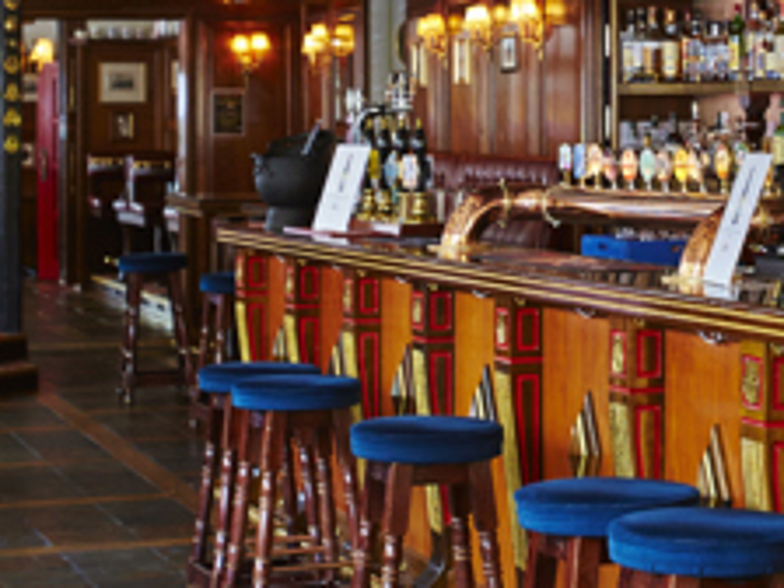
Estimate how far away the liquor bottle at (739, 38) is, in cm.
977.0
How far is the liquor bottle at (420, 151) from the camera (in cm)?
784.8
